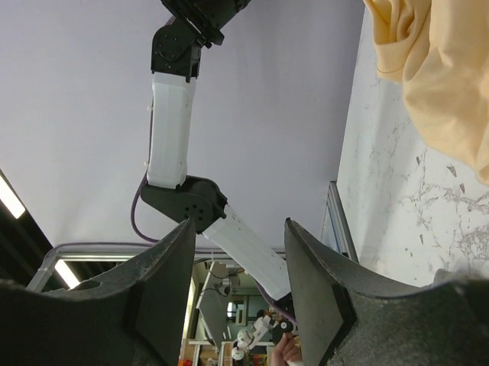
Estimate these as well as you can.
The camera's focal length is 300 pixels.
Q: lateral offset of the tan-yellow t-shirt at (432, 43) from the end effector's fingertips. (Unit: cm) 12.8 right
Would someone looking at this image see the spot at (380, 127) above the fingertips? yes
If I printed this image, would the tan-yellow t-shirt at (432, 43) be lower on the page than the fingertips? no
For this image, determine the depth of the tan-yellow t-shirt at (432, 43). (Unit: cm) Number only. 19.6
